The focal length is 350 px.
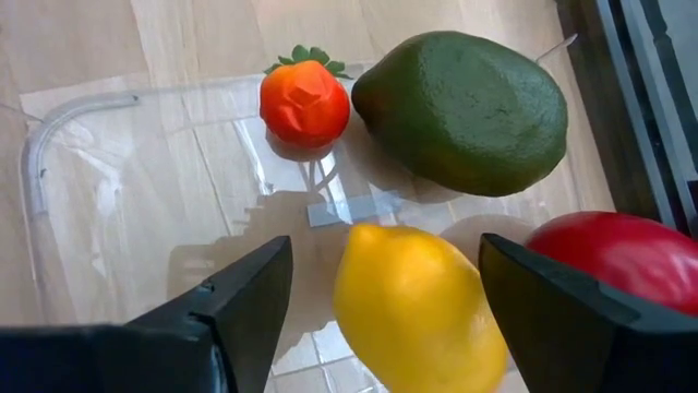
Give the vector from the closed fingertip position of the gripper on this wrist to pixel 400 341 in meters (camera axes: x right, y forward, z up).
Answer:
(0.005, -0.008, -0.022)

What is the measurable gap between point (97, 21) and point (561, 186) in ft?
0.709

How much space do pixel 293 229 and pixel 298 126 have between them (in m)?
0.046

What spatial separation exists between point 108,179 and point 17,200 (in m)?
0.032

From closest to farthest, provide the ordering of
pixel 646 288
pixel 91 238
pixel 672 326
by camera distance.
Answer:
pixel 672 326 < pixel 646 288 < pixel 91 238

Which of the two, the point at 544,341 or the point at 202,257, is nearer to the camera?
the point at 544,341

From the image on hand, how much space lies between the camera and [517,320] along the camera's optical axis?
8.5cm

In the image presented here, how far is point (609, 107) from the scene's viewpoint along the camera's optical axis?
0.165 metres

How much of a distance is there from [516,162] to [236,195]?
0.104 m

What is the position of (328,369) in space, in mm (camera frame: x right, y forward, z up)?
(-7, 144, -70)

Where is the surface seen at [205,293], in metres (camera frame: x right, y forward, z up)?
(-0.028, 0.071, -0.019)

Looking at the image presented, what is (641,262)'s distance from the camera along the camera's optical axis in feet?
0.308

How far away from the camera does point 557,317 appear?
0.230 feet

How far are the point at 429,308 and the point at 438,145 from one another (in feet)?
0.165

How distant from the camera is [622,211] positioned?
0.171 m

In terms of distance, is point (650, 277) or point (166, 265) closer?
point (650, 277)

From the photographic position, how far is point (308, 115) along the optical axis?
0.119 m

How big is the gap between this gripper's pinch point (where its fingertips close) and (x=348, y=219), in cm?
4.3

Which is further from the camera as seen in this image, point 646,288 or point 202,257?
point 202,257

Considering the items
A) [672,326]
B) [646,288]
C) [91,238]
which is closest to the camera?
[672,326]

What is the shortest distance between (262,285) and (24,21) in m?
0.148

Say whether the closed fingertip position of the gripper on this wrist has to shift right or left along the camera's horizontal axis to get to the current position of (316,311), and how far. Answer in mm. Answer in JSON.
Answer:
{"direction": "left", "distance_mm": 23}

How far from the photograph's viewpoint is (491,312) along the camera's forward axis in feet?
0.345

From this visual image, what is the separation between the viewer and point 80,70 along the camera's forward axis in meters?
0.138

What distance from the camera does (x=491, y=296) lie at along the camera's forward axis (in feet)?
0.320

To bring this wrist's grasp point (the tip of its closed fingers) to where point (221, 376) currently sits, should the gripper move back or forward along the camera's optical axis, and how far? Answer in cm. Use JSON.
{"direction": "back", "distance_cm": 4.5}

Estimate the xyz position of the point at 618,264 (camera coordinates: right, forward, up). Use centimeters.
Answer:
(7.5, 9.6, -1.8)
